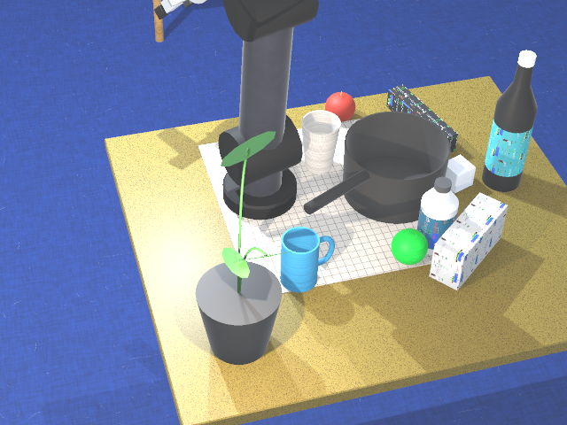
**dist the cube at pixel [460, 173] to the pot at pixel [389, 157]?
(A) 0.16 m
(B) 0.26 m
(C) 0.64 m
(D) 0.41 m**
(A)

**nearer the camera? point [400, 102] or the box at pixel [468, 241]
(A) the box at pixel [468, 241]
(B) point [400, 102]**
(A)

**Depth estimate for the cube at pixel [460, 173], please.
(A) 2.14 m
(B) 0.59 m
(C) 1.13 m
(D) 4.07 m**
(A)

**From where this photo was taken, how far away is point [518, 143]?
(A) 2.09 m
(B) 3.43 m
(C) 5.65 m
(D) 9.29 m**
(A)

